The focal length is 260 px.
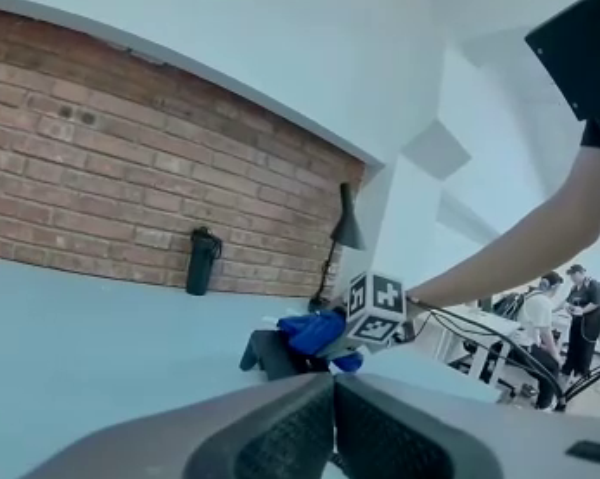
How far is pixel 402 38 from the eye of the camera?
1.01 m

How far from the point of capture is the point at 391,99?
40.71 inches

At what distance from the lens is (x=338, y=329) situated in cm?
42.7

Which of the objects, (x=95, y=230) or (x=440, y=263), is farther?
(x=440, y=263)

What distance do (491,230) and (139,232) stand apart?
2.37m

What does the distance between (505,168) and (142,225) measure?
254.4 centimetres

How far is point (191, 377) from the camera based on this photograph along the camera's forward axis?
40.8 cm

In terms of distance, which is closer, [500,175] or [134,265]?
[134,265]

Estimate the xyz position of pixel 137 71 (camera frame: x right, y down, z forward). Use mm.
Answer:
(-498, -494, 656)

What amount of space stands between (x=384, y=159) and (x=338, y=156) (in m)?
0.21

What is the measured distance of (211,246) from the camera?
80.6 cm

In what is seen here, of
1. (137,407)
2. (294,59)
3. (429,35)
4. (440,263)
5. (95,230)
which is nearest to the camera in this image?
(137,407)

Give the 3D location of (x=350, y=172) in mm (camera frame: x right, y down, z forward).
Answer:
(226, -313, 1162)

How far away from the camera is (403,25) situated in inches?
39.58

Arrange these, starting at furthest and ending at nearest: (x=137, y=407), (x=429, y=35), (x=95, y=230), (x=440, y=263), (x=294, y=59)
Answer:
(x=440, y=263)
(x=429, y=35)
(x=294, y=59)
(x=95, y=230)
(x=137, y=407)

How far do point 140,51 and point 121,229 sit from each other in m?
0.52

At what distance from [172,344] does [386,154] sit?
104.0 cm

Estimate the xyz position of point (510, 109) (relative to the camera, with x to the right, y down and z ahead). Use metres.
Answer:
(1.877, -1.211, 1.771)

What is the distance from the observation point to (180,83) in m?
0.73

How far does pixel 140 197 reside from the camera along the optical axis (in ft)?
2.44

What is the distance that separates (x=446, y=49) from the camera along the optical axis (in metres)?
0.93

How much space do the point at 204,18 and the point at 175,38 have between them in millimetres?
111

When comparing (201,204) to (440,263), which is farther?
(440,263)
